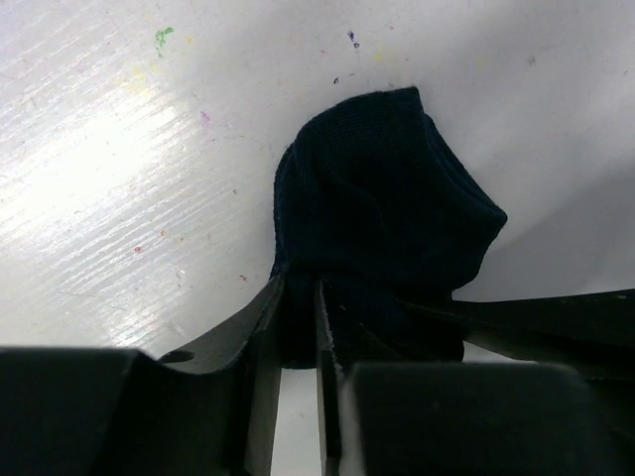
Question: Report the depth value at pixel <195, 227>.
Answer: Somewhere near 15.7 cm.

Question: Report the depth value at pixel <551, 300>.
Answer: Somewhere near 11.9 cm.

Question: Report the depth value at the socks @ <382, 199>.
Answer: Somewhere near 15.3 cm.

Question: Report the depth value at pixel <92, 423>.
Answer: Somewhere near 3.0 cm.

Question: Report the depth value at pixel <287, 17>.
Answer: Somewhere near 14.2 cm.

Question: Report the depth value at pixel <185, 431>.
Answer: Somewhere near 4.9 cm.

